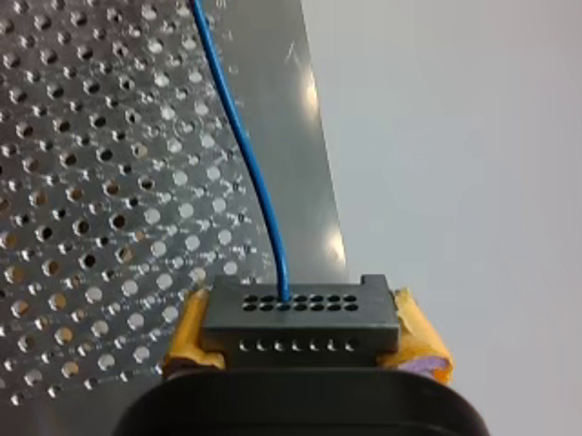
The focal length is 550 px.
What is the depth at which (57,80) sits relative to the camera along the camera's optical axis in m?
0.316

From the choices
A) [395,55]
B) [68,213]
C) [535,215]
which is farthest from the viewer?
[535,215]

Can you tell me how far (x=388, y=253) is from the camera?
370 mm

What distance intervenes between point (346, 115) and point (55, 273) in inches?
7.99

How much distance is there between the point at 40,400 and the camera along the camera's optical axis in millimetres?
308

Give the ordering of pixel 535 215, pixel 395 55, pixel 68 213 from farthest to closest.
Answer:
pixel 535 215 > pixel 395 55 > pixel 68 213

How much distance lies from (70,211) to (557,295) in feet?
1.098

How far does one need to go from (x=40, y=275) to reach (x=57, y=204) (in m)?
0.041

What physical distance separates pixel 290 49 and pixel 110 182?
136mm

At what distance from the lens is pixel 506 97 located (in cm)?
38.5

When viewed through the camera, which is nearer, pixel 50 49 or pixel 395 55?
pixel 50 49

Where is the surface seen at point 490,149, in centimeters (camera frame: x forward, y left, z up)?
(38.5, -13.9, 4.8)

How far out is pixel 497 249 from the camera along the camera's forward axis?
387 millimetres

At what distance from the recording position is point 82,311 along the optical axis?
316 mm

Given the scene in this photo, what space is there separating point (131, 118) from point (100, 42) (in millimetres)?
46

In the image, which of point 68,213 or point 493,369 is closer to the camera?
point 68,213

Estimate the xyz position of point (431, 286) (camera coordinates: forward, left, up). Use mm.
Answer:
(377, -97, -47)

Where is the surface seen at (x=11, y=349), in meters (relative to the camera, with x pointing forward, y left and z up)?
(0.306, 0.156, -0.074)

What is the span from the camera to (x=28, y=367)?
0.307 meters

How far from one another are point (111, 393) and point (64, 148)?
144mm

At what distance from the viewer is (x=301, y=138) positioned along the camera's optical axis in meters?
0.341

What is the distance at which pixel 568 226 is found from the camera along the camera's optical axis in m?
0.397
